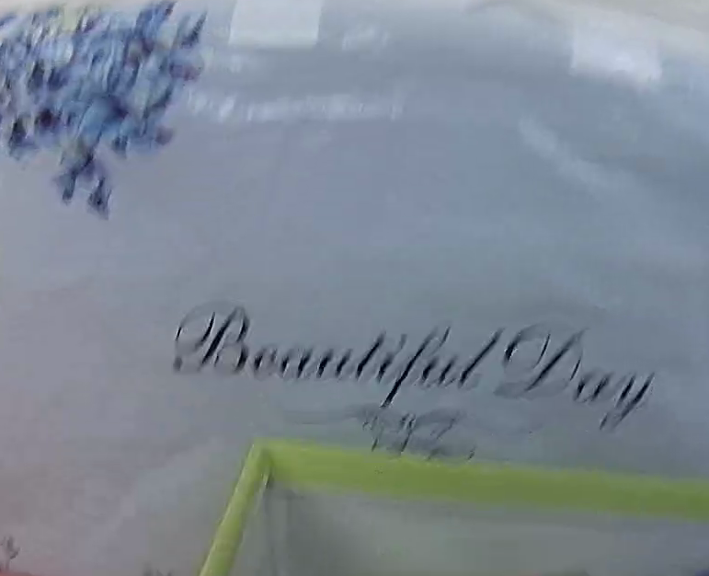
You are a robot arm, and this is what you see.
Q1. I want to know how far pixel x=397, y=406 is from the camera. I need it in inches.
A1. 9.6 inches

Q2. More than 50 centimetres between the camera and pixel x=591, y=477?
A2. No

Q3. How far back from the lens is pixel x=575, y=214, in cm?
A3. 21.3 centimetres

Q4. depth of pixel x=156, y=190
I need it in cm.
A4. 22.9 centimetres

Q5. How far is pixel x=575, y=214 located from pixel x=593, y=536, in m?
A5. 0.125 metres

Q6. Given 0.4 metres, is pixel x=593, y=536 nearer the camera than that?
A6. Yes

